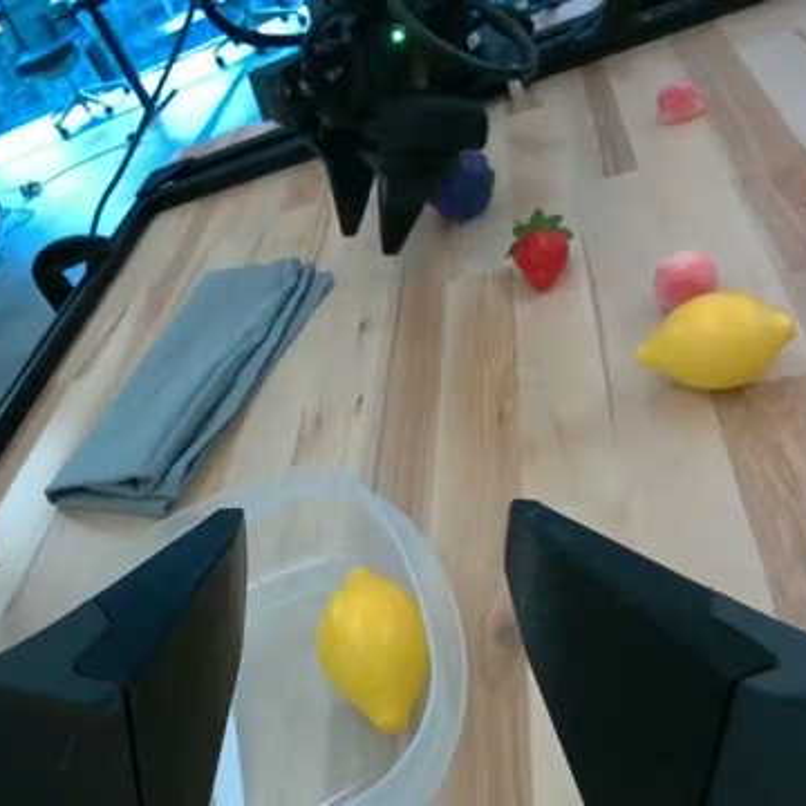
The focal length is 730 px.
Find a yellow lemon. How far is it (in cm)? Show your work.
Pixel: (717, 339)
Edges: (681, 382), (755, 299)
Size in pixels = sqrt((755 - 681)**2 + (382 - 299)**2) = 111 px
Real size ~ 4.7 cm
Depth = focal length * real size / size in pixels = 730 * 4.7 / 111 = 30.9 cm
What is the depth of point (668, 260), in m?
0.378
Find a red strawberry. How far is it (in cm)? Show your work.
Pixel: (538, 249)
Edges: (517, 266), (569, 231)
Size in pixels = sqrt((569 - 517)**2 + (266 - 231)**2) = 63 px
Real size ~ 3.7 cm
Depth = focal length * real size / size in pixels = 730 * 3.7 / 63 = 42.9 cm
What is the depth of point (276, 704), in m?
0.312
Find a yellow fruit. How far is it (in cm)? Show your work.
Pixel: (370, 625)
Edges: (350, 700), (405, 590)
Size in pixels = sqrt((405 - 350)**2 + (700 - 590)**2) = 123 px
Real size ~ 4.6 cm
Depth = focal length * real size / size in pixels = 730 * 4.6 / 123 = 27.3 cm
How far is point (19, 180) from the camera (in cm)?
434.0
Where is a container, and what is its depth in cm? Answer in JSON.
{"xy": [310, 753], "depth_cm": 29.0}
